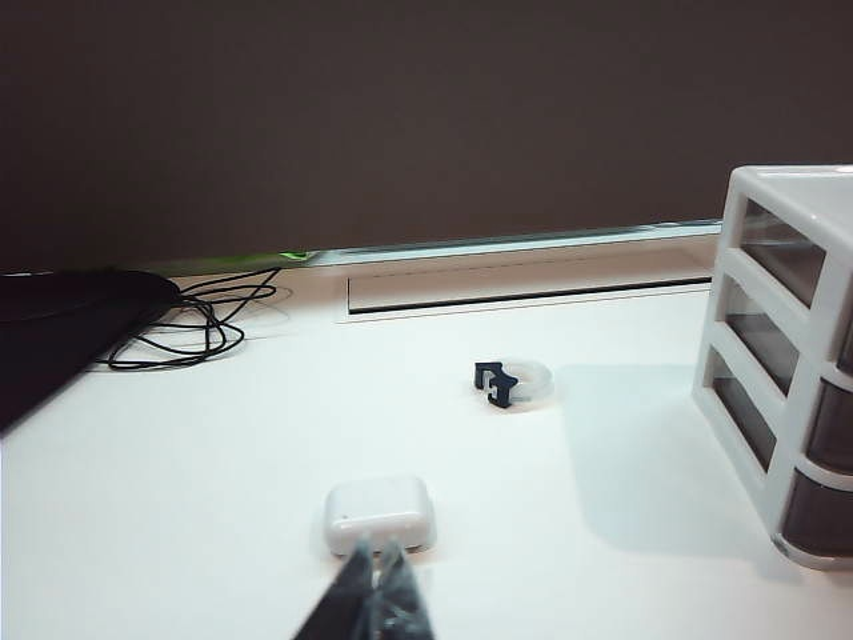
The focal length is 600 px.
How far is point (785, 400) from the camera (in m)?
0.306
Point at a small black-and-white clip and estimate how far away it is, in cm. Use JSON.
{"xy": [512, 384], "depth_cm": 42.6}
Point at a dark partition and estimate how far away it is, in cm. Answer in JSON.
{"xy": [400, 122], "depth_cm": 61.6}
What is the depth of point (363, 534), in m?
0.304
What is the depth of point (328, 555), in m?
0.313
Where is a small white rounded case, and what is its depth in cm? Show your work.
Pixel: (381, 515)
Endpoints: (324, 520), (433, 509)
Apparent size = sqrt((433 - 324)^2 + (520 - 509)^2) = 110 px
Physical size: about 5.6 cm
Depth = focal length * physical size / apparent size = 600 * 5.6 / 110 = 30.5 cm
